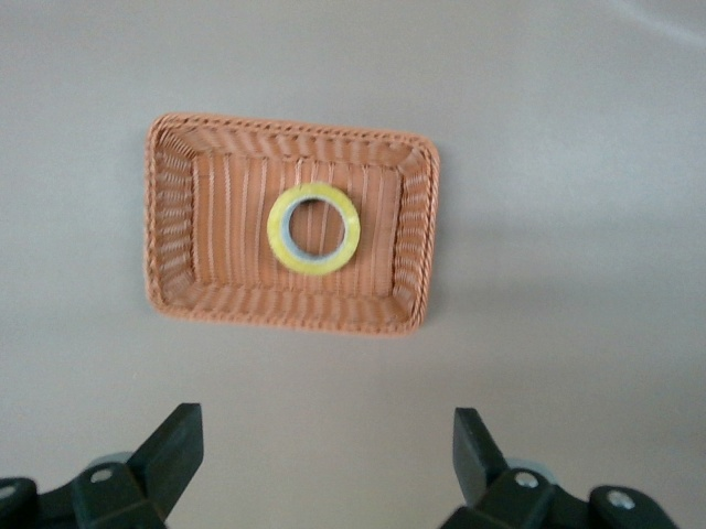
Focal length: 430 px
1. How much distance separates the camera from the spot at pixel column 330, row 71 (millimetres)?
543 mm from the camera.
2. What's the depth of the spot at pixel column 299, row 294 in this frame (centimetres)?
Somewhere near 57.8 cm.
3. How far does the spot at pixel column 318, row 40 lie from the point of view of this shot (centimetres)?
Its depth is about 53.7 cm.
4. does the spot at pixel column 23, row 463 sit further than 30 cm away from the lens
Yes
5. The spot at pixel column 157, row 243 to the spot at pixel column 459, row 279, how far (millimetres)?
Straight line: 391 mm.
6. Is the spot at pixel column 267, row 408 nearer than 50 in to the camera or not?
Yes
